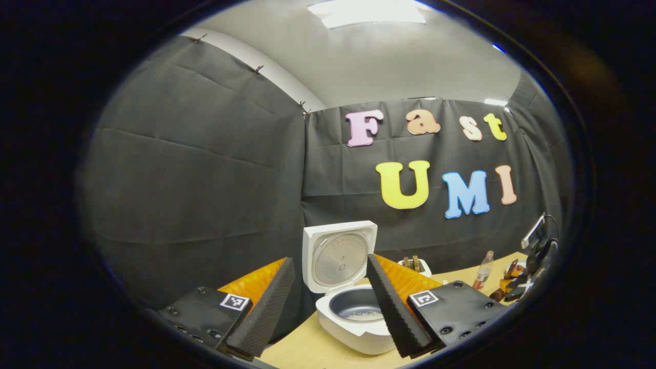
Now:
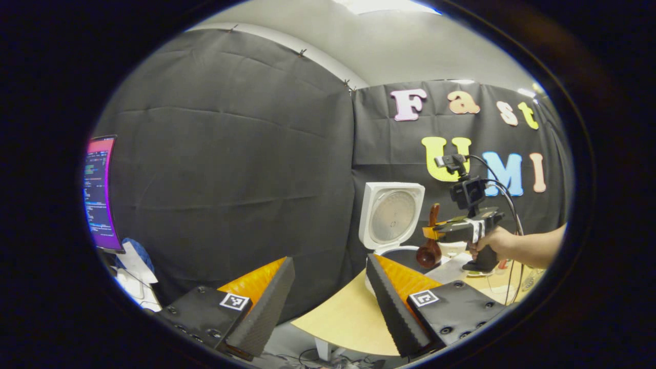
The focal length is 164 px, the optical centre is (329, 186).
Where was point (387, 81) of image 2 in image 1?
[345, 102]
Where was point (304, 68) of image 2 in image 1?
[257, 87]
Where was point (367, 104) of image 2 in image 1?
[320, 129]
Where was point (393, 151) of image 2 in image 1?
[346, 181]
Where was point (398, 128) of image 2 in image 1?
[351, 155]
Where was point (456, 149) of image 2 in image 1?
[413, 174]
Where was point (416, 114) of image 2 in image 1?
[371, 137]
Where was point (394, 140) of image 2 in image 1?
[346, 168]
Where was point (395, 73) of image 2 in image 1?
[356, 92]
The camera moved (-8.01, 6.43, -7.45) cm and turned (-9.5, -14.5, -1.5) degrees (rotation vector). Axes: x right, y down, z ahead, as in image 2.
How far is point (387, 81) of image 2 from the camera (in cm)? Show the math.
Same point in image 1: (345, 102)
Lens distortion: too large to triangulate
Depth by eye ≈ 249.1 cm
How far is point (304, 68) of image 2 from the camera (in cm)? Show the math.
Same point in image 1: (257, 87)
Lens distortion: too large to triangulate
Depth by eye ≈ 84.3 cm
